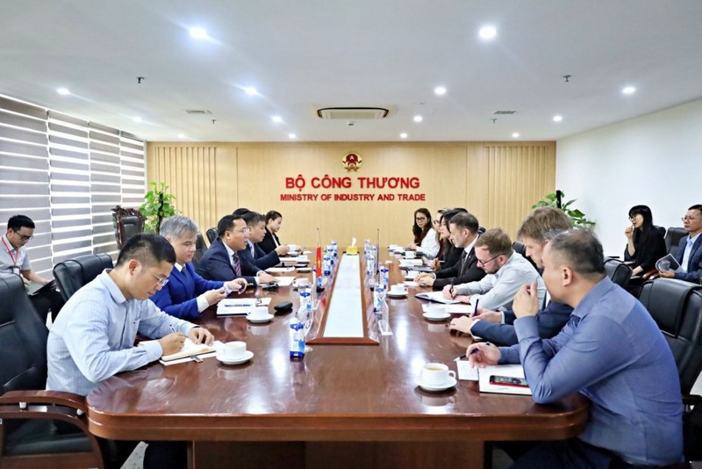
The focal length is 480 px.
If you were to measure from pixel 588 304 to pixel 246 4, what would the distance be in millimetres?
2939

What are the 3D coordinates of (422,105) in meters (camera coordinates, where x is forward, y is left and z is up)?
(6.75, -1.00, 1.80)

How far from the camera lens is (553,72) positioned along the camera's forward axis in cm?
508

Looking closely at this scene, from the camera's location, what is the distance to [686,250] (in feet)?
18.0

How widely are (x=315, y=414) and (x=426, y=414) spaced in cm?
32

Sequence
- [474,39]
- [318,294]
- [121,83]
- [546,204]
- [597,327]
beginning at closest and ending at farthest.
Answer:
[597,327]
[318,294]
[474,39]
[121,83]
[546,204]

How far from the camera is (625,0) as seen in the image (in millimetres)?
3264

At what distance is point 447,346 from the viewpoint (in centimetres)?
210

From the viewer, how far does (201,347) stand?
202 centimetres

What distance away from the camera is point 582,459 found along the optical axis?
1.49 meters

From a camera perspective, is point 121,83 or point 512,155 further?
point 512,155

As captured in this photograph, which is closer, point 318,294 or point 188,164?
point 318,294

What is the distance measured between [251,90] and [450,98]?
8.38ft

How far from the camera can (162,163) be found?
10852mm

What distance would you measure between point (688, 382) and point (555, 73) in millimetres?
4002

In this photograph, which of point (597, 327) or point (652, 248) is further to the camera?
point (652, 248)

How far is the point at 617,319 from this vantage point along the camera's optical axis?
1.41m

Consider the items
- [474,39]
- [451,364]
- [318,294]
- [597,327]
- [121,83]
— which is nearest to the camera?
[597,327]

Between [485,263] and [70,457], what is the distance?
2261 millimetres

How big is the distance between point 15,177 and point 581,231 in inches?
286

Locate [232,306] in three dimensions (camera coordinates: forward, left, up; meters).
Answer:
(2.86, 0.70, -0.42)

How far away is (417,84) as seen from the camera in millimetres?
5535

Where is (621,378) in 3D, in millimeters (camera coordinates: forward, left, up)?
(1438, -805, -429)
